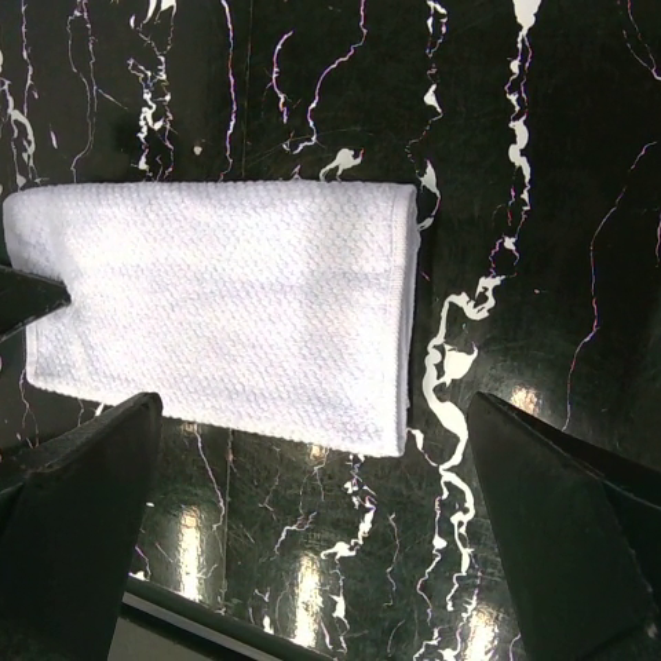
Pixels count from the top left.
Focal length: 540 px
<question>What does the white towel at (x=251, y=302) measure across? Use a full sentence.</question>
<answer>The white towel at (x=251, y=302) is approximately 5.0 inches in width.</answer>
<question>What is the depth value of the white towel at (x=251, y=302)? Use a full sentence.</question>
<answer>The camera sees the white towel at (x=251, y=302) at a depth of 10.7 inches.</answer>
